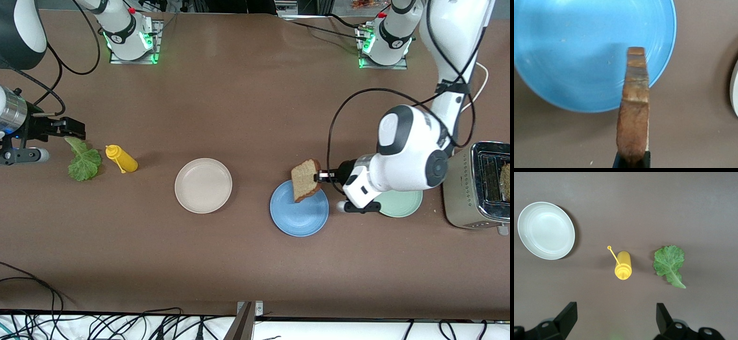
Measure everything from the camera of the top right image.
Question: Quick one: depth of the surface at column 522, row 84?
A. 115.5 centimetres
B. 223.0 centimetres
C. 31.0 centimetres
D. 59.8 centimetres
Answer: C

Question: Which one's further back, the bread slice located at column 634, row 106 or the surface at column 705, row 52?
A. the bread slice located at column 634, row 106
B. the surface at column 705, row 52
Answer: B

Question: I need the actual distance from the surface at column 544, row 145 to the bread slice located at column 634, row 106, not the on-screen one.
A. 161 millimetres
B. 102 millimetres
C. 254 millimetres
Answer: C

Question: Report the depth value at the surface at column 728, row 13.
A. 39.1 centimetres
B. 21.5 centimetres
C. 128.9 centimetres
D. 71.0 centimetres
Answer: A

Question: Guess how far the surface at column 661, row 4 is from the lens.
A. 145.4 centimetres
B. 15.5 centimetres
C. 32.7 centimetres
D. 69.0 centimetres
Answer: C

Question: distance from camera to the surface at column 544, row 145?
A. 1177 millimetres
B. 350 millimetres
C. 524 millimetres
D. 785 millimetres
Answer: B

